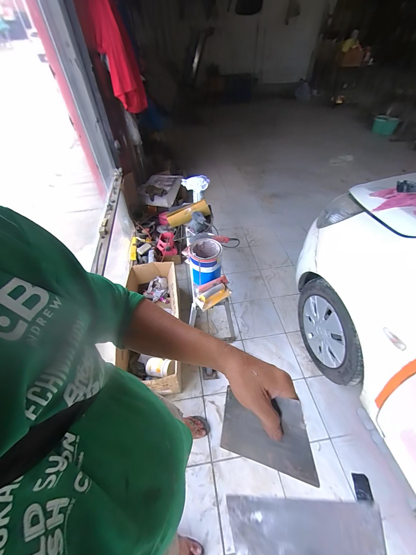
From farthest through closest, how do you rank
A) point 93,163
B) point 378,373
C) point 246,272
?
point 246,272 → point 93,163 → point 378,373

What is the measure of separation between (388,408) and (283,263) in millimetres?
1325

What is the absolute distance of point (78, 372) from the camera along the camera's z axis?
0.786ft

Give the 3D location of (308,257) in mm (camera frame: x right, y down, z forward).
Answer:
(548, -110, 1310)

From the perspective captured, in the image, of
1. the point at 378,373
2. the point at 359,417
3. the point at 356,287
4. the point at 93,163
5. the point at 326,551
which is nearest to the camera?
the point at 326,551

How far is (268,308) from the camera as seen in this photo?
5.859 feet

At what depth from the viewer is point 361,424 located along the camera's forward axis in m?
1.254

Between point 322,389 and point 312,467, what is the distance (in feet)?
4.168

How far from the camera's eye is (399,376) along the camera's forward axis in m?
0.820

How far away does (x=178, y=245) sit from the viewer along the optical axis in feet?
7.162

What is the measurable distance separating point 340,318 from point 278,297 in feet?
2.321

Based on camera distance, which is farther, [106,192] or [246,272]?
[246,272]

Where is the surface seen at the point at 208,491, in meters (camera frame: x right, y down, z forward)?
(0.001, 0.965, 1.077)

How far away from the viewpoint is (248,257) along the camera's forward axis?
2177 mm

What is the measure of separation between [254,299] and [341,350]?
29.51 inches

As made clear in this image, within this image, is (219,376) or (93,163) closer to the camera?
(219,376)

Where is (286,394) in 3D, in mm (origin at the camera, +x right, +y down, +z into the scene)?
(104, 155, 317)

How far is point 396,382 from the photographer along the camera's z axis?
841mm

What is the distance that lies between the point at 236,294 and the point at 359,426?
105.6 centimetres

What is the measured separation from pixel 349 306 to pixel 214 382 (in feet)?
2.740

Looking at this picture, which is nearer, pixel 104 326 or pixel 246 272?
pixel 104 326

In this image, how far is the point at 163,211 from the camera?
7.680 ft

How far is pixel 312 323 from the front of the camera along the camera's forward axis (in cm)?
140.4
